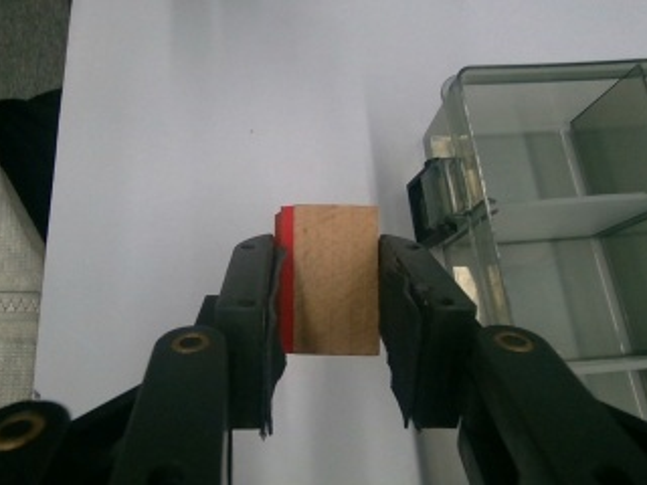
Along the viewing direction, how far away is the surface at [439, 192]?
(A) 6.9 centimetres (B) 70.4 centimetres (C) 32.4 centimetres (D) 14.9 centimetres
(D)
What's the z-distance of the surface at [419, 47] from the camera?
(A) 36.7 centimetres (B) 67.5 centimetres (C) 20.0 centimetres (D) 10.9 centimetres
(C)
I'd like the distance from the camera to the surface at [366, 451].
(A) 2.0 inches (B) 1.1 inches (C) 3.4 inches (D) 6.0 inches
(D)
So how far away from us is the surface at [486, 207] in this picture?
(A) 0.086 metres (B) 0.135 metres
(B)
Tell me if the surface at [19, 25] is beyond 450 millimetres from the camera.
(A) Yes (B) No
(A)
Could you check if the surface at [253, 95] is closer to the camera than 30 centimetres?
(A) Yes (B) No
(A)
